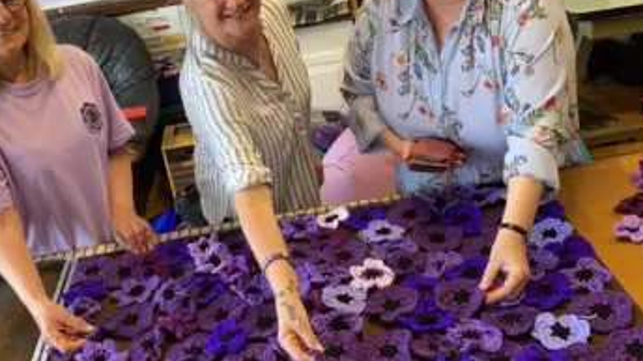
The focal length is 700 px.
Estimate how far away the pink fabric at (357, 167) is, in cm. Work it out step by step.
Edges: (349, 128), (349, 202)
True size ≈ 21.1 cm
Apparent size = 202 − 128 = 74 px
Depth = focal length × true size ÷ apparent size = 700 × 21.1 ÷ 74 = 199.6 cm
